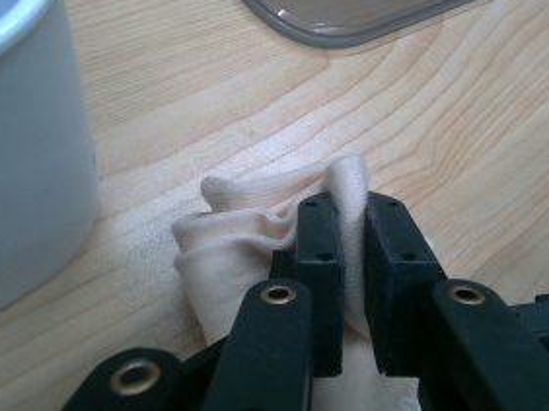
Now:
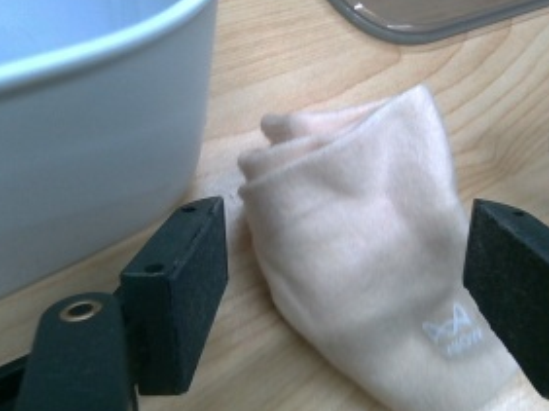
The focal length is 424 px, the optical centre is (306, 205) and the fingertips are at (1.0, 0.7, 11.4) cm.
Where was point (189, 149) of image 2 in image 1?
[78, 194]
